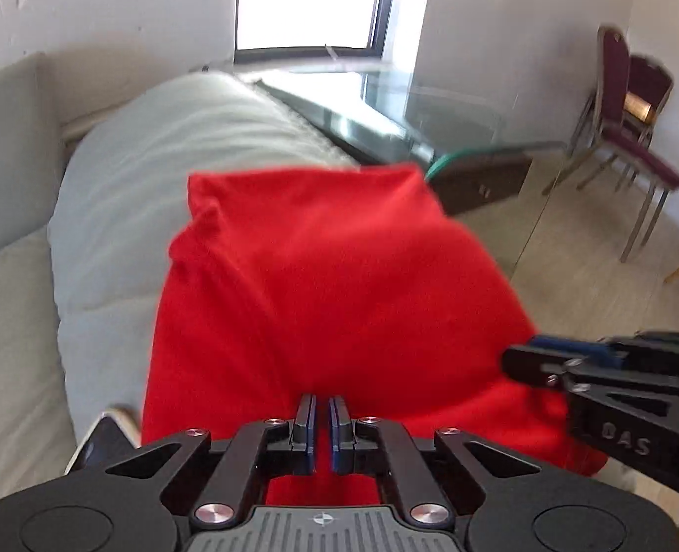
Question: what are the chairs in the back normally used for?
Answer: sitting on

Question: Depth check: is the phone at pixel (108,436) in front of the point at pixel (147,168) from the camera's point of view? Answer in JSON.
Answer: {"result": true}

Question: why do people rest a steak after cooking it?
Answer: resting lets the juices settle so less runs out when you cut it.

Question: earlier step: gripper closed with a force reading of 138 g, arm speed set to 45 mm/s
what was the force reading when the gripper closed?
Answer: 138 g

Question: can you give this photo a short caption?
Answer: gripper over red fabric on a sofa

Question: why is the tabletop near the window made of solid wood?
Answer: it isn't solid wood, the tabletop near the window is glass.

